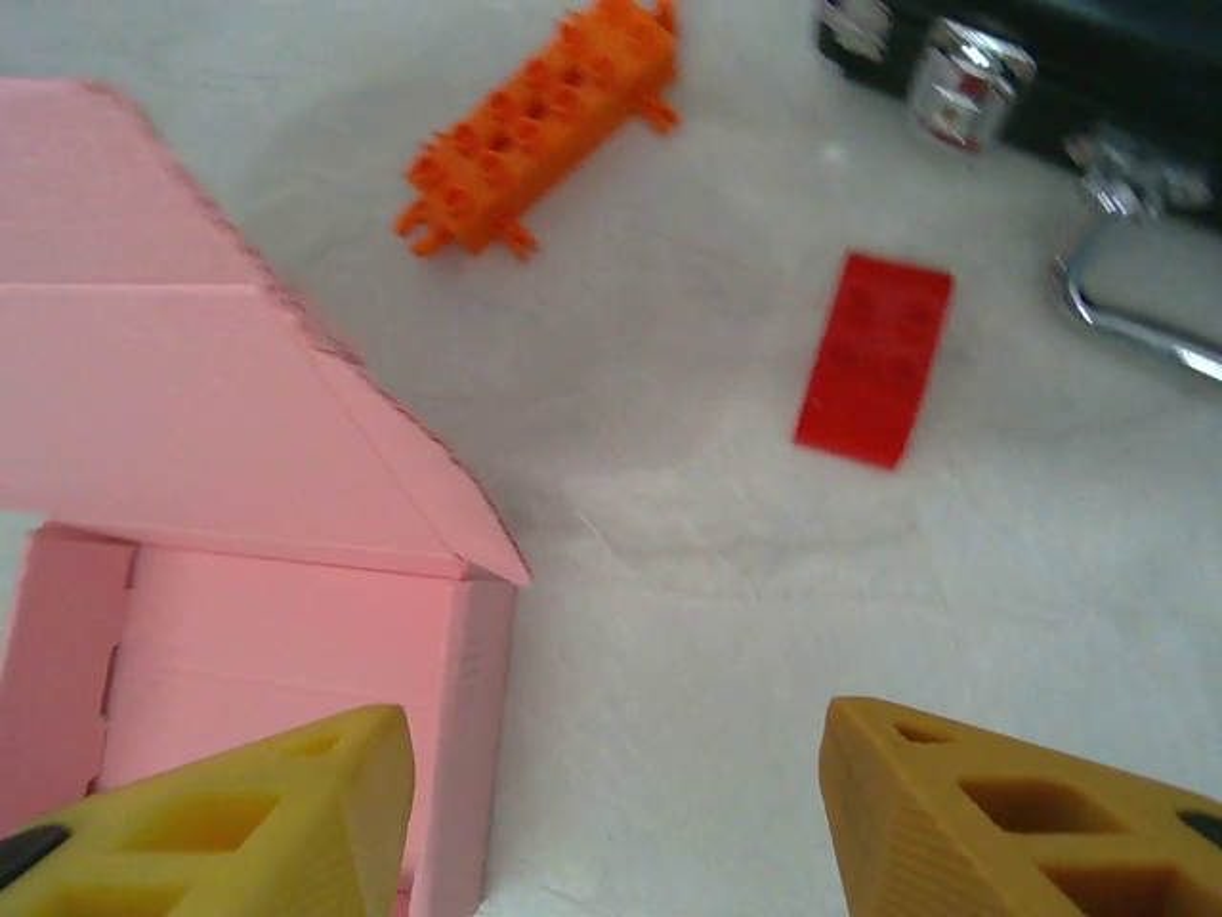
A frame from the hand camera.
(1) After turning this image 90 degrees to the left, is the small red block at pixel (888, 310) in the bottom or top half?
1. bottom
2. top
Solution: 2. top
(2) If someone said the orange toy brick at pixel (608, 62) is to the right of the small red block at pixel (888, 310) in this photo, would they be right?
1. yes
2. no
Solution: 2. no
